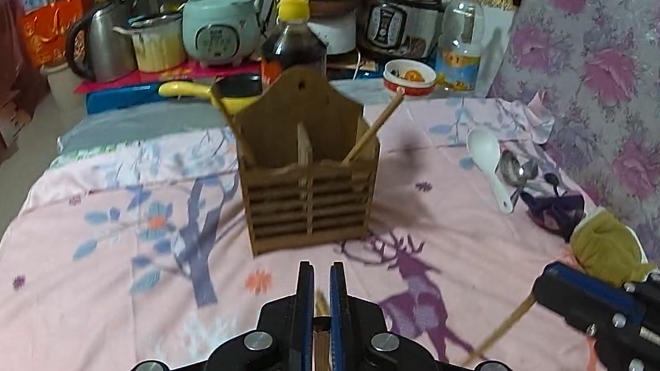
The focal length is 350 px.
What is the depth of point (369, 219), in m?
0.457
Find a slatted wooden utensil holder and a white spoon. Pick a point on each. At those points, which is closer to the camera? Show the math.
Slatted wooden utensil holder: pixel (309, 168), depth ≈ 35.2 cm
White spoon: pixel (492, 156), depth ≈ 56.1 cm
Comparison: 35.2 < 56.1
Closer to the camera: slatted wooden utensil holder
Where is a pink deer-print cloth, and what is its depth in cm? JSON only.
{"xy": [121, 253], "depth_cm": 37.9}
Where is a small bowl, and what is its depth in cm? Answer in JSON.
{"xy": [409, 79], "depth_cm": 76.4}
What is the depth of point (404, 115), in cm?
67.2
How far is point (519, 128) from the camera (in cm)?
67.5
